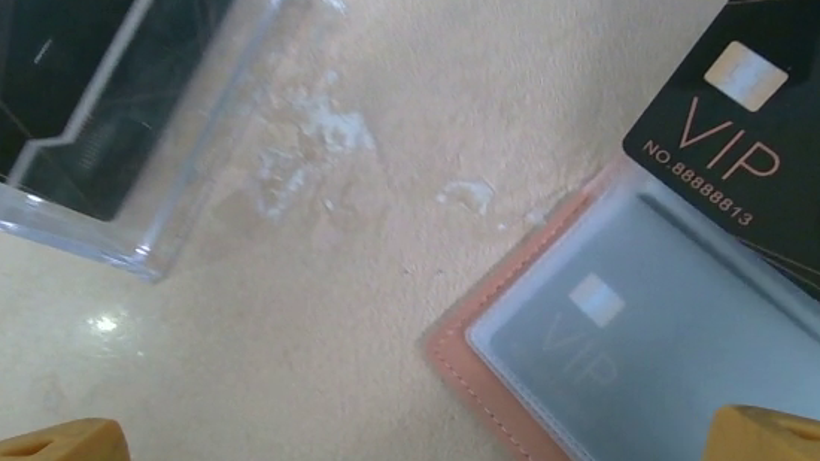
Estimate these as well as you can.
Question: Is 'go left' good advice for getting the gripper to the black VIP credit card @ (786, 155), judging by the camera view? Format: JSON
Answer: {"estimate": "no"}

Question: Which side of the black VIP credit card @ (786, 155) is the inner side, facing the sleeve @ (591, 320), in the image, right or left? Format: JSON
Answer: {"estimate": "left"}

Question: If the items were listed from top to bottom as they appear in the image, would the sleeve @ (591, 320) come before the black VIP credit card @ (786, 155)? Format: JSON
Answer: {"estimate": "no"}

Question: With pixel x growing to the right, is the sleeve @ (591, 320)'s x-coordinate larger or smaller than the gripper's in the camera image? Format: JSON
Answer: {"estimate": "larger"}

